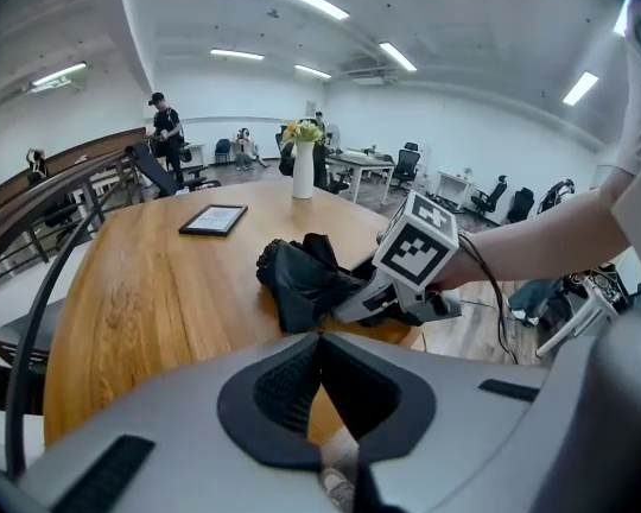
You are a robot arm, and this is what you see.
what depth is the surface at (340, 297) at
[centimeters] 28.8
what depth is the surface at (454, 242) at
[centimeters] 13.4
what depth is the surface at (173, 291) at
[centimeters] 28.2
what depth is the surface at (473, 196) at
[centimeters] 369.7
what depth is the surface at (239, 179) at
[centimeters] 381.9
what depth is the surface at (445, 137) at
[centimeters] 362.5
